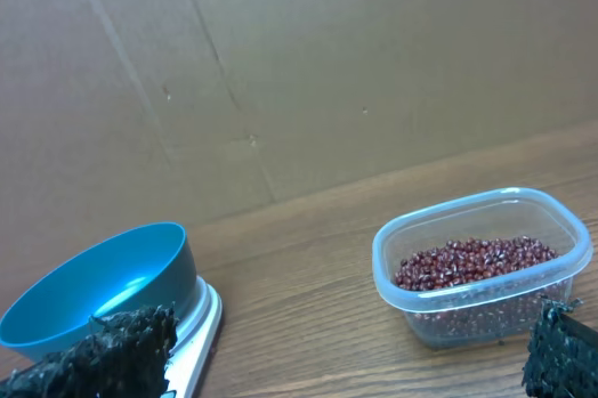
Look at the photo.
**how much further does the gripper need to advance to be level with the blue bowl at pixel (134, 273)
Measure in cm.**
27.6

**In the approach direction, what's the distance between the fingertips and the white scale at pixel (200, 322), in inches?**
8.1

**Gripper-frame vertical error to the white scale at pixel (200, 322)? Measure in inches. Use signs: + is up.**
-7.8

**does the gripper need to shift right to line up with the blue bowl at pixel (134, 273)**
no

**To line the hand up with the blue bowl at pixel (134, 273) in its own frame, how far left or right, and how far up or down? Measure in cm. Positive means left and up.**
[+26.0, -19.3]

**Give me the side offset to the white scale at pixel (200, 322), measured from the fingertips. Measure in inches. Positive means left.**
+6.1

